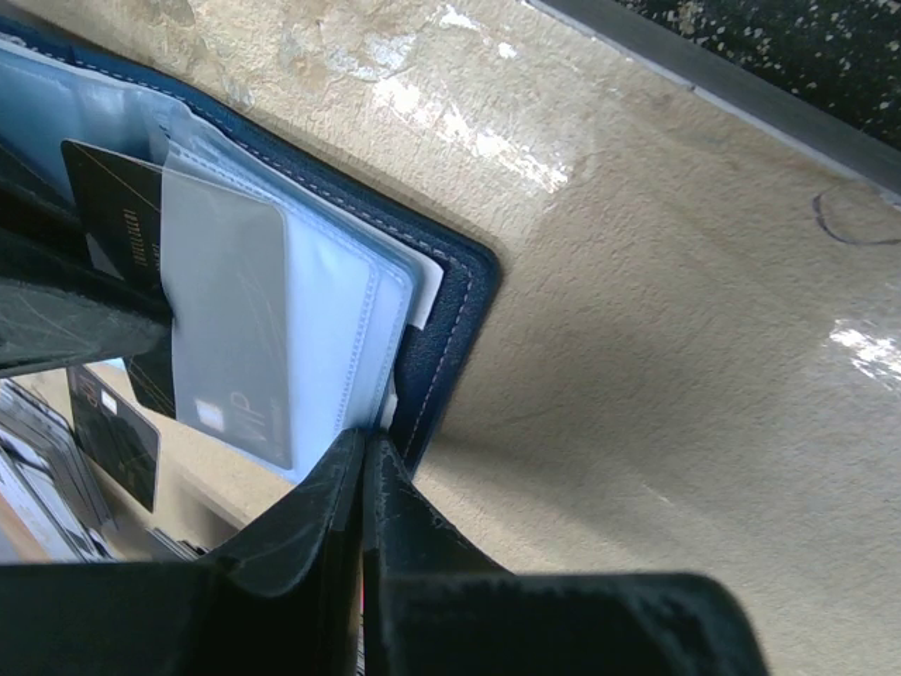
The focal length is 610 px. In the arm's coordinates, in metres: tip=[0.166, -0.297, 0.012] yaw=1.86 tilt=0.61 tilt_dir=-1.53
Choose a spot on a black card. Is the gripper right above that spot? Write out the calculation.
Black card: pixel (114, 433)
Spot straight below the gripper: (381, 427)
Error right in the picture ≈ -0.139 m
Error up in the picture ≈ -0.087 m
Picture right, in the arm's axes = (cos(yaw), sin(yaw)) = (cos(1.86), sin(1.86)) = (-0.285, 0.958)
Picture up, in the arm's axes = (-sin(yaw), cos(yaw)) = (-0.958, -0.285)
Move = error right × picture right + error up × picture up = -0.139 × (-0.285, 0.958) + (-0.087) × (-0.958, -0.285) = (0.123, -0.108) m
New position = tip + move = (0.166, -0.297) + (0.123, -0.108) = (0.289, -0.405) m
Length of the move = √(0.123² + (-0.108)²) = 0.164 m
Lined up (within 0.02 m)? 0.164 ≥ 0.02, so no
